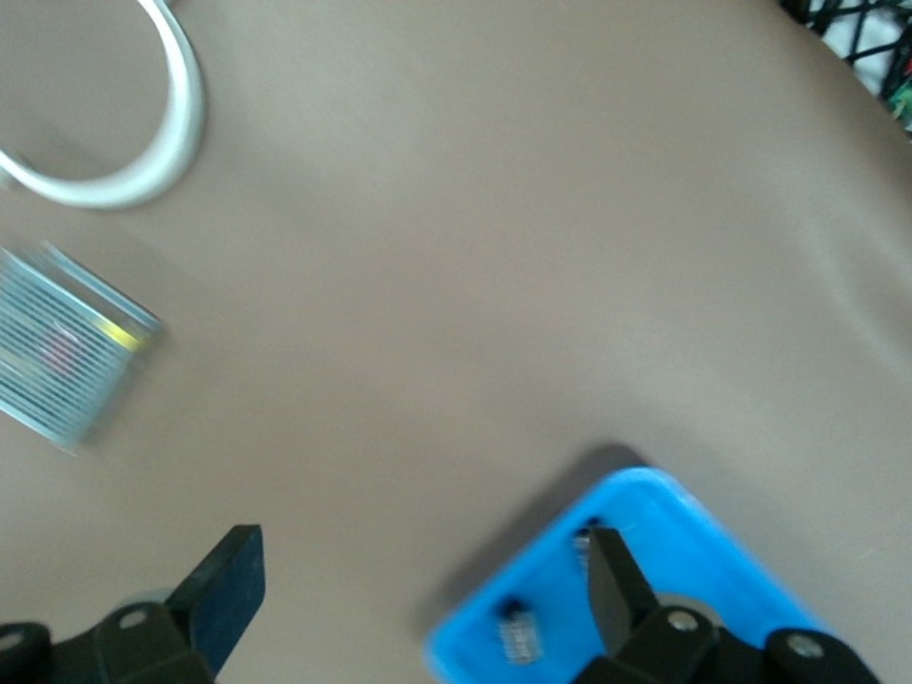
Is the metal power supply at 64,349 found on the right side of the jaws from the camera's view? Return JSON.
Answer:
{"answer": false}
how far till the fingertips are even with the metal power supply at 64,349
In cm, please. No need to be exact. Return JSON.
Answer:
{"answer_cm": 25}
